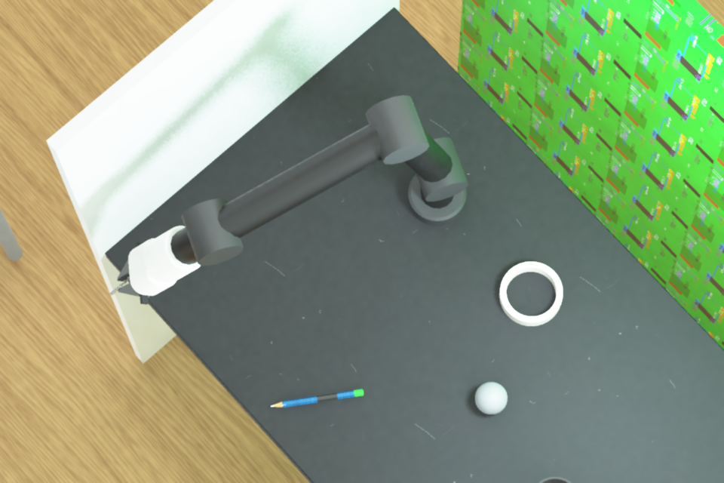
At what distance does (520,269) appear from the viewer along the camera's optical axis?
3943mm

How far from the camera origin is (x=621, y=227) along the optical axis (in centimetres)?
461.0

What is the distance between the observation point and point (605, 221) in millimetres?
4671

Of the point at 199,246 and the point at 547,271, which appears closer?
the point at 199,246

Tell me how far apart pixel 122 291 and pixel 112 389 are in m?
0.854

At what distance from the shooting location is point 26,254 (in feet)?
15.514

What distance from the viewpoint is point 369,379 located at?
3.924m

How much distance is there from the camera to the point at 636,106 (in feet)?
13.304

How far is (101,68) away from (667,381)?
1.398 m

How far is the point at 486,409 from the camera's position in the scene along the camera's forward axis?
152.52 inches

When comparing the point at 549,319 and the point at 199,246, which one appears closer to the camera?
the point at 199,246

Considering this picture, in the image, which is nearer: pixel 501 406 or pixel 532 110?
pixel 501 406

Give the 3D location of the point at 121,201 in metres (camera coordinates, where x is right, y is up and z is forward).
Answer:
(-0.351, 0.058, 3.843)

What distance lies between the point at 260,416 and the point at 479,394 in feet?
1.071

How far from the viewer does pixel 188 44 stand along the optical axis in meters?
3.518

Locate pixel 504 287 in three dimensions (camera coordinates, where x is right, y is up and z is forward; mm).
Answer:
(213, -68, 3935)

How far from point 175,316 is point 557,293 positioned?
57.3 centimetres
